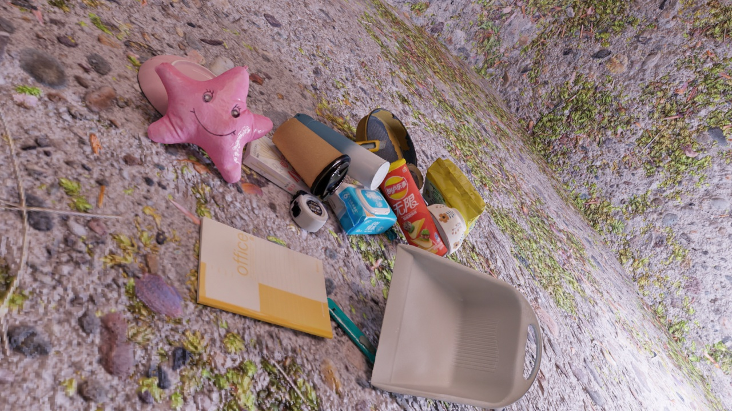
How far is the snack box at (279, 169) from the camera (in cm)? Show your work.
Edges: (251, 141), (292, 195)
Real size parallel to the image plane ~ 12.2 cm
Apparent size = sqrt((292 - 251)**2 + (195 - 141)**2) = 68 px
Focal length ~ 520 px
Depth = focal length * real size / apparent size = 520 * 12.2 / 68 = 93.3 cm
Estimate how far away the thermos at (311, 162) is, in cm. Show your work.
Edges: (274, 132), (340, 183)
Real size parallel to the image plane ~ 14.8 cm
Apparent size = sqrt((340 - 274)**2 + (183 - 132)**2) = 83 px
Depth = focal length * real size / apparent size = 520 * 14.8 / 83 = 92.7 cm
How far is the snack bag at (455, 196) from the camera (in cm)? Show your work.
Edges: (427, 171), (479, 216)
Real size parallel to the image plane ~ 16.3 cm
Apparent size = sqrt((479 - 427)**2 + (216 - 171)**2) = 69 px
Depth = focal length * real size / apparent size = 520 * 16.3 / 69 = 122.8 cm
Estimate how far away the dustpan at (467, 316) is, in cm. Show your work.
Edges: (383, 315), (542, 347)
Real size parallel to the image plane ~ 25.4 cm
Apparent size = sqrt((542 - 383)**2 + (347 - 315)**2) = 162 px
Depth = focal length * real size / apparent size = 520 * 25.4 / 162 = 81.5 cm
